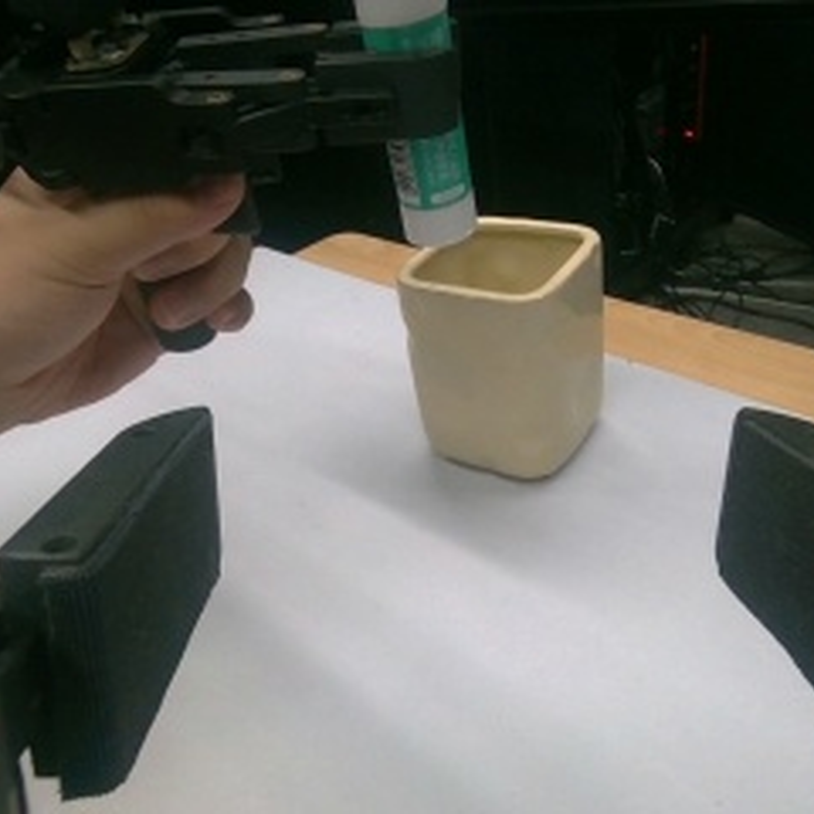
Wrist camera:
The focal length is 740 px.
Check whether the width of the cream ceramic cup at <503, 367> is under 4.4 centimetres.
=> nope
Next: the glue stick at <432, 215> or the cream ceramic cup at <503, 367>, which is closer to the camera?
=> the glue stick
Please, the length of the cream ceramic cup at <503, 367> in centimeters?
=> roughly 13.1 centimetres
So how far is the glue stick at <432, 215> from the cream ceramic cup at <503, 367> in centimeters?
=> roughly 10.9 centimetres
